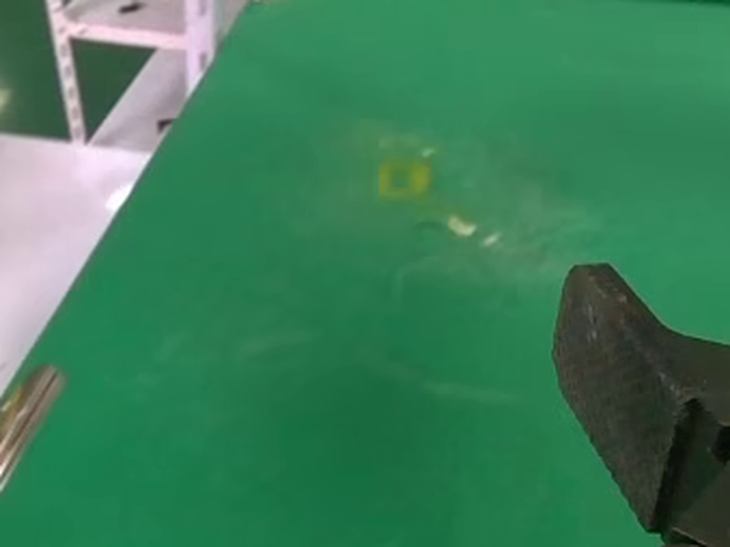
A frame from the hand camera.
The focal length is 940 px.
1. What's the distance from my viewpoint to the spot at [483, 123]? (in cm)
64.1 centimeters, roughly.
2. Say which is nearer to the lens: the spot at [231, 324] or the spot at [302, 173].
That's the spot at [231, 324].
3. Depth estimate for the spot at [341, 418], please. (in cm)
The depth is 43.7 centimeters.
